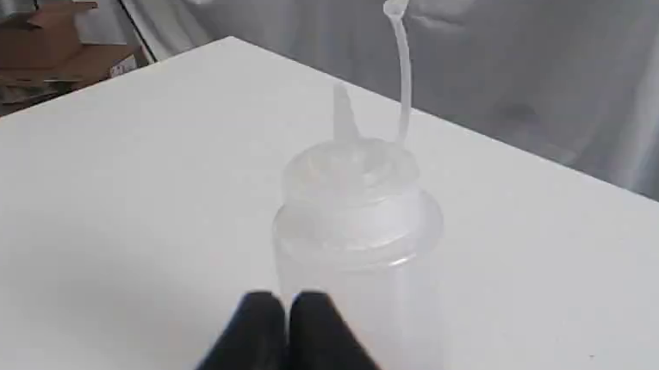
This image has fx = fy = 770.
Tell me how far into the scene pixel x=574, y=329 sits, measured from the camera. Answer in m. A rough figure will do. About 0.47 metres from the camera.
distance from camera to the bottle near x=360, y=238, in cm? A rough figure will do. Depth: 29 centimetres.
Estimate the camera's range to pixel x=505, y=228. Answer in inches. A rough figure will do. Roughly 22 inches from the viewpoint.
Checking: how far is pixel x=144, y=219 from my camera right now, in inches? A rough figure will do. I'd estimate 24 inches.
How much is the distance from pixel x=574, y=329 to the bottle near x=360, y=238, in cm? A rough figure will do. Best guess: 23 centimetres.
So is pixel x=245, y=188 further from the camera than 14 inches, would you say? Yep.
